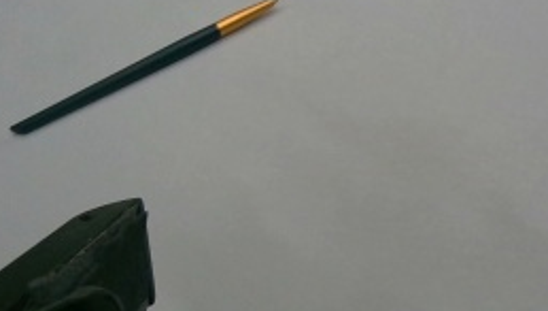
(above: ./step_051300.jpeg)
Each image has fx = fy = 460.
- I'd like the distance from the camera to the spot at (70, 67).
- 10.1 in
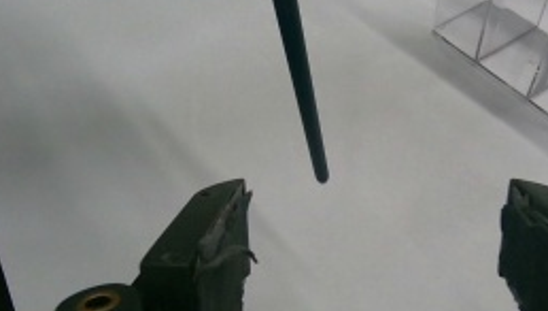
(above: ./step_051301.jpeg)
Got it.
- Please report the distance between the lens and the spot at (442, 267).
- 8.0 in
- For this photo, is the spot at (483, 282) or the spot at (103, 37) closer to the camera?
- the spot at (483, 282)
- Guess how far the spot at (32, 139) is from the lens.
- 11.8 in
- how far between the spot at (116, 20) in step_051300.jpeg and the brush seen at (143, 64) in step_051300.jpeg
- 2.0 in
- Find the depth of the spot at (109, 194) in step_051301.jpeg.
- 10.3 in
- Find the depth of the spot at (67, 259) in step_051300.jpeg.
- 2.8 in
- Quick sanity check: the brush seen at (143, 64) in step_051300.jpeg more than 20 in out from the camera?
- no
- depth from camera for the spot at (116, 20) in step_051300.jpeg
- 10.9 in
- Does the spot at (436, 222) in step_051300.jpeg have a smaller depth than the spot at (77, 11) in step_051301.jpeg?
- yes
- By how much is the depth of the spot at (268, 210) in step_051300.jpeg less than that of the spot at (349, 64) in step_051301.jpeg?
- 4.3 in
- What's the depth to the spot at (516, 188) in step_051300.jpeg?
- 7.2 in
